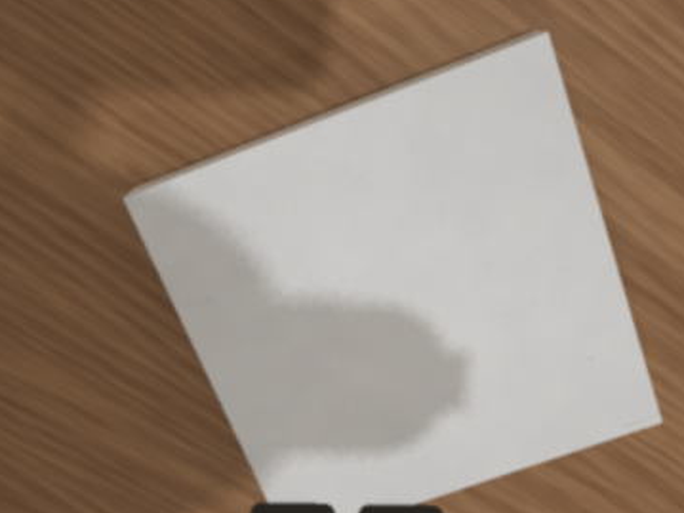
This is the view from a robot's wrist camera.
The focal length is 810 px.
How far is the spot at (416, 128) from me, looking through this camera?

14.7 centimeters

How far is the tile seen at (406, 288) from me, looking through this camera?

15.6 centimeters

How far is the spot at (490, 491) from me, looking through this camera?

17.9 centimeters

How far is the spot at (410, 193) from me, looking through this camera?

15.0 centimeters

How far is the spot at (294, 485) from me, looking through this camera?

16.8 centimeters

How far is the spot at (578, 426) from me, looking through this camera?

16.5 centimeters

